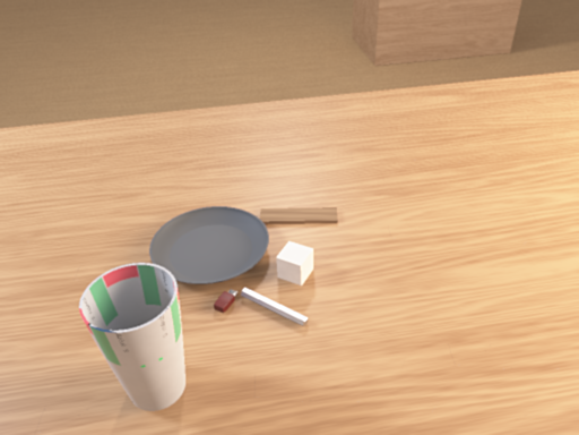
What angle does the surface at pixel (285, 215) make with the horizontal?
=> 2°.
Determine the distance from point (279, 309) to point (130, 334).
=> 17.4 cm.
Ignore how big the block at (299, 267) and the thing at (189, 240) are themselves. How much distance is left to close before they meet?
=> 2.1 cm.
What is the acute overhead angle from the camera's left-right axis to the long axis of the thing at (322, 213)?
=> 1°.
